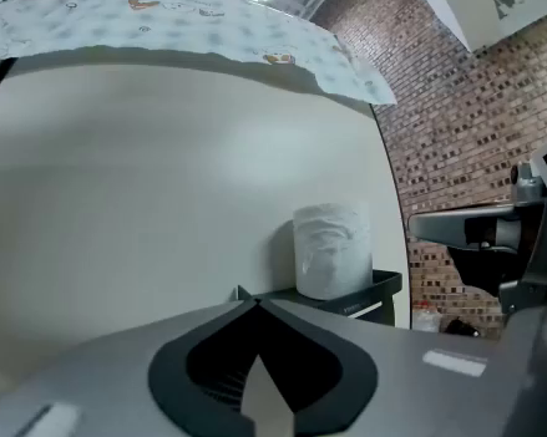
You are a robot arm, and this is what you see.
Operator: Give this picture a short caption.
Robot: White roll on a black holder
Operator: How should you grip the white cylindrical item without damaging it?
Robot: Close the gripper gently around its sides, since it looks soft and could be crushed or torn.
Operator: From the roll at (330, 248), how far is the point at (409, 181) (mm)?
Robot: I get 2187 millimetres.
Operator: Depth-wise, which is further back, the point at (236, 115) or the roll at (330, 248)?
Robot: The point at (236, 115) is deeper.
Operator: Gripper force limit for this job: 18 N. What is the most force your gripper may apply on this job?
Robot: 18 N
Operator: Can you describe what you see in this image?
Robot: A white roll sits on a black holder against a pale surface, with a patterned sheet along the top, brown tile- or brick-patterned flooring to the right and gripper parts in the foreground.
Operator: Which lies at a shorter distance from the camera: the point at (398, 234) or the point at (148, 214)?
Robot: The point at (148, 214) is closest.
